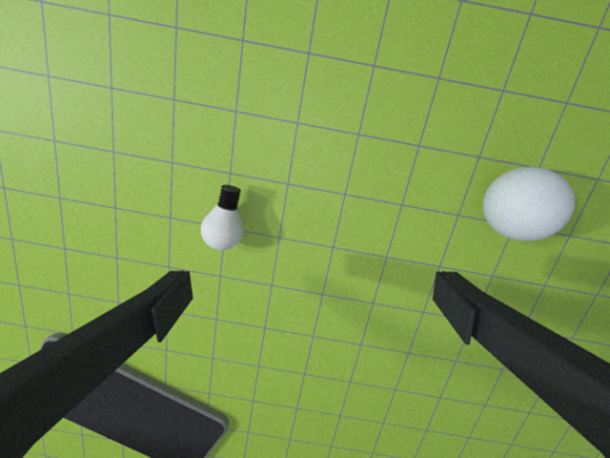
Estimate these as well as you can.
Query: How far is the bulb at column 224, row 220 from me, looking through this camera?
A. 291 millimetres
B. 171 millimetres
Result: B.
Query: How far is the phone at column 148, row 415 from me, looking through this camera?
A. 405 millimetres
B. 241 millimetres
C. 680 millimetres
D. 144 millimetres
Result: B.
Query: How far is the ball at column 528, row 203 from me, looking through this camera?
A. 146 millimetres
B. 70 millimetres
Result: A.
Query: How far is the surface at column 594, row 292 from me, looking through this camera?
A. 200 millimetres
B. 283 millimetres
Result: A.
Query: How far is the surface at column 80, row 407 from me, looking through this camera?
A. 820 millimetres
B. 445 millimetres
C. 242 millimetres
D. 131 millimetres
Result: C.
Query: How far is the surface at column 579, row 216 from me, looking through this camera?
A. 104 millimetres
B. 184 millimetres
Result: B.
